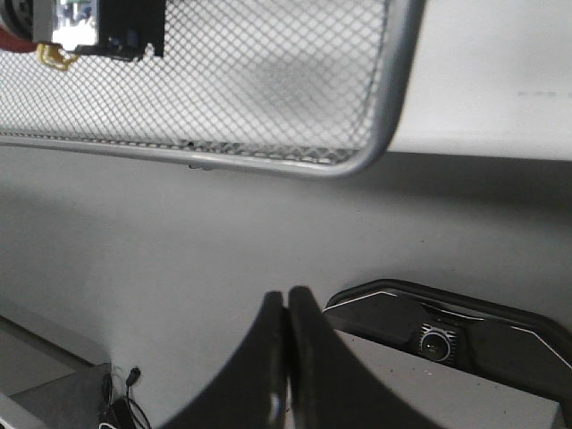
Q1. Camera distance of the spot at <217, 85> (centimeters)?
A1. around 28cm

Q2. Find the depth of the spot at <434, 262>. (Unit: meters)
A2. around 0.96m

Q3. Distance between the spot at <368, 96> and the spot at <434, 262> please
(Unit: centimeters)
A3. around 91cm

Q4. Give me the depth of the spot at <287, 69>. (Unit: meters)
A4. around 0.25m

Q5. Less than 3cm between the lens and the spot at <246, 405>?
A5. no

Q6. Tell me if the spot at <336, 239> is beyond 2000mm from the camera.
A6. no

